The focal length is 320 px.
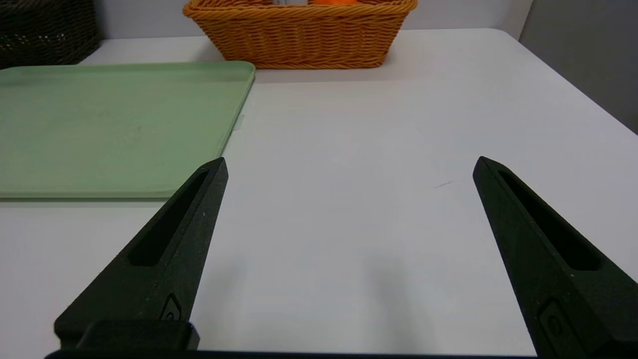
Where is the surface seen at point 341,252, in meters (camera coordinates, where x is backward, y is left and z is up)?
(-0.223, -0.013, -0.049)

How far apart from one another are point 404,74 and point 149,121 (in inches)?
12.54

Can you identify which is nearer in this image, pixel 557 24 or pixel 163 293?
pixel 163 293

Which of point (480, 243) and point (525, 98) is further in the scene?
point (525, 98)

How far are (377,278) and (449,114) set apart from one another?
224 millimetres

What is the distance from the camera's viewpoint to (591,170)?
27.5cm

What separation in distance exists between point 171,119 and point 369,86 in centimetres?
23.8

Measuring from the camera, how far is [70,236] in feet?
0.794

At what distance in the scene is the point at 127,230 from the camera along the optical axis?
0.801 ft

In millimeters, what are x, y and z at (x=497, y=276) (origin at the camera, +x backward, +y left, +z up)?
(-204, -112, -60)

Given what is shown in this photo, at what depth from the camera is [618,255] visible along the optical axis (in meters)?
0.212

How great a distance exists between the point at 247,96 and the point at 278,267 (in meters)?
0.252

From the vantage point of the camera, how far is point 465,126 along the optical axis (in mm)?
332

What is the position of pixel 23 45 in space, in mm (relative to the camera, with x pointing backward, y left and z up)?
(-441, 410, 187)

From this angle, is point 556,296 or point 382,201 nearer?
point 556,296

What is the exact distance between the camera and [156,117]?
364 mm

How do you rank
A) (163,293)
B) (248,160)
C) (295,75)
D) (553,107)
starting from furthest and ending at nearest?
(295,75) → (553,107) → (248,160) → (163,293)

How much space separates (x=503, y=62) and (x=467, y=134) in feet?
0.683

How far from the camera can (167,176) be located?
0.942ft

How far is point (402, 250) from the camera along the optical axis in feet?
0.728

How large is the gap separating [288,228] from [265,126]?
145mm

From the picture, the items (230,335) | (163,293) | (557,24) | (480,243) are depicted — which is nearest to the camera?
(163,293)

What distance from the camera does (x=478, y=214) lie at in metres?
0.243
